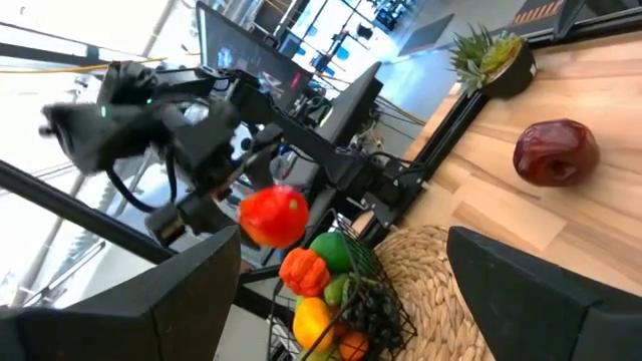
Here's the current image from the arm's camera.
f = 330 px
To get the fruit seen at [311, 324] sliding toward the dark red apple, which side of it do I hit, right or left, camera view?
left
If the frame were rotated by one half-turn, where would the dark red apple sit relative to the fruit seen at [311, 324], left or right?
left
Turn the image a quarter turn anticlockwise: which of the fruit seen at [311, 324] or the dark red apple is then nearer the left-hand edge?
the dark red apple
